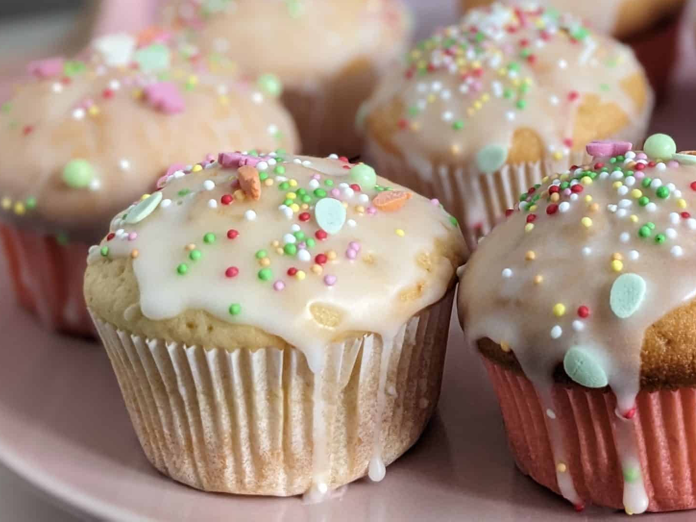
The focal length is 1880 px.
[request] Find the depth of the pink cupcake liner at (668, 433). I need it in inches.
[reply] approximately 13.2 in
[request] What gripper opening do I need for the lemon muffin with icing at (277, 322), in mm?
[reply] approximately 66 mm
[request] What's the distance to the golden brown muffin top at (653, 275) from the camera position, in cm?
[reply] approximately 33.3 cm
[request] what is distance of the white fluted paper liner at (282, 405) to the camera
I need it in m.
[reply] approximately 0.351 m
